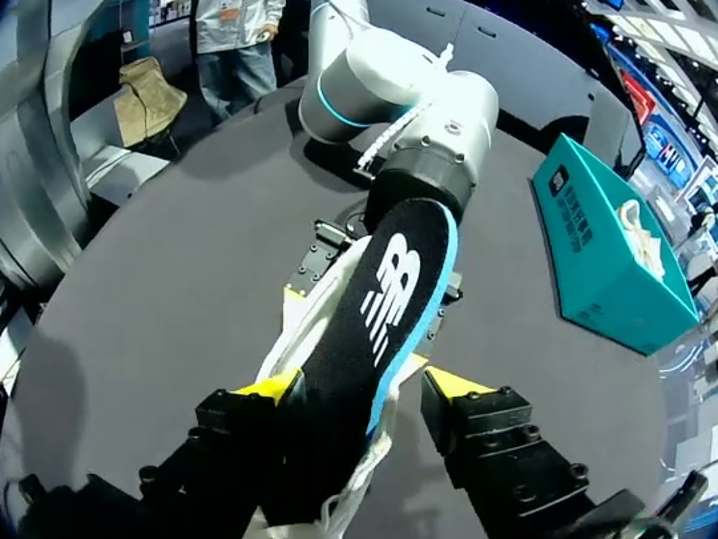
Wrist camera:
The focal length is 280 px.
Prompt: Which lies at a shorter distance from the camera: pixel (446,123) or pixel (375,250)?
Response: pixel (375,250)

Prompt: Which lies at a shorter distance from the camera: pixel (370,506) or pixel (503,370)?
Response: pixel (370,506)

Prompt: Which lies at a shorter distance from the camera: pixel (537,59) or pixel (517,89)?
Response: pixel (537,59)

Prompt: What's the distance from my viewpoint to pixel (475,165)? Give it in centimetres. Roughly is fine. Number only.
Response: 24

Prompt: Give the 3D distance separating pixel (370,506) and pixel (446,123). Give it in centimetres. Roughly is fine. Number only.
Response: 34

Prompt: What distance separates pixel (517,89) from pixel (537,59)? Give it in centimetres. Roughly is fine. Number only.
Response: 36

